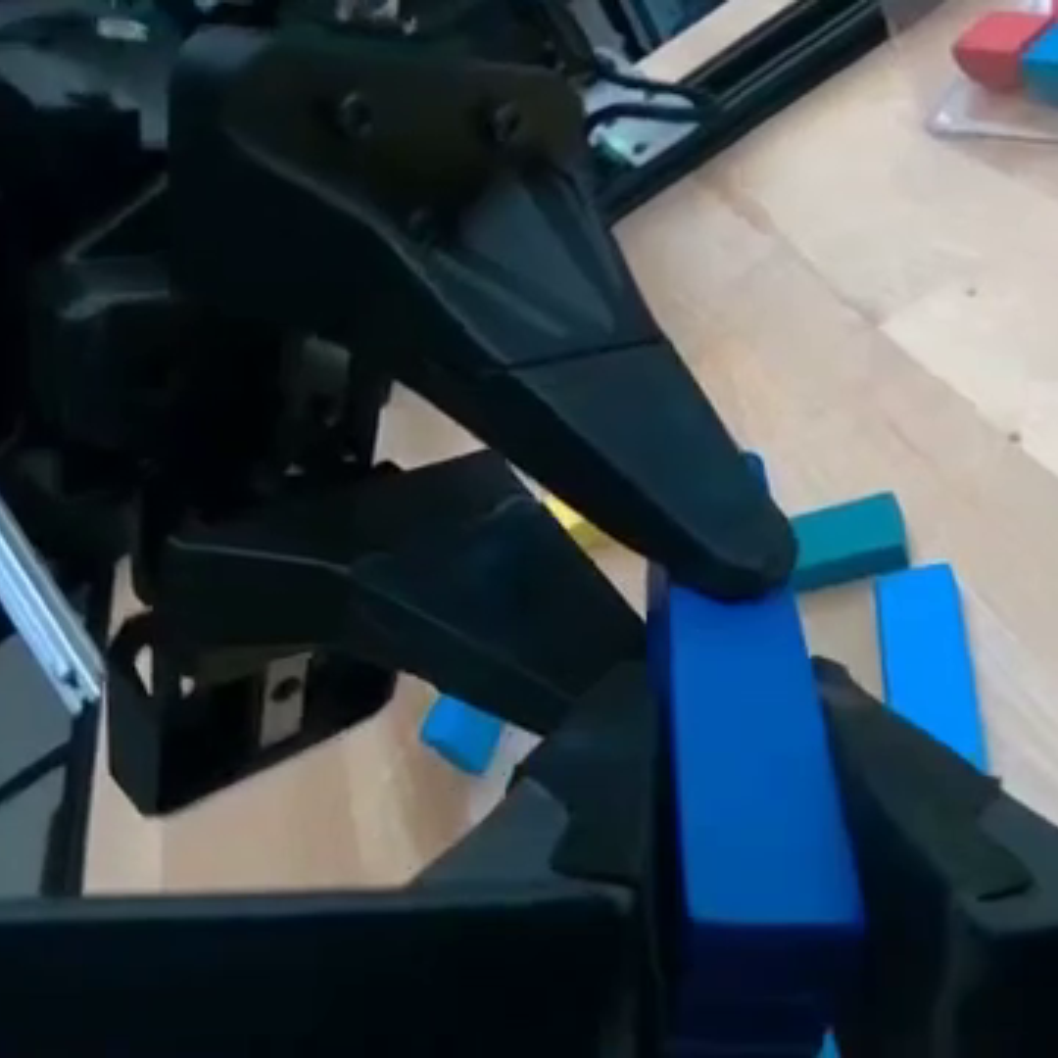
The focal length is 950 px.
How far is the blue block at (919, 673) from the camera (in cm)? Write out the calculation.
Physical size ≈ 2.5 cm
Edges: (886, 679), (970, 666)
Apparent size = √((970 − 886)² + (679 − 666)²) = 85 px
Depth = focal length × physical size / apparent size = 950 × 2.5 / 85 = 27.9 cm
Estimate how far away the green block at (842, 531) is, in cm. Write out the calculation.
Physical size ≈ 2.6 cm
Edges: (837, 506), (853, 578)
Apparent size = √((853 − 837)² + (578 − 506)²) = 74 px
Depth = focal length × physical size / apparent size = 950 × 2.6 / 74 = 33.4 cm
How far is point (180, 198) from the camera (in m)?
0.104
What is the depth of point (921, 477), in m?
0.344
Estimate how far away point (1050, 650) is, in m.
0.283
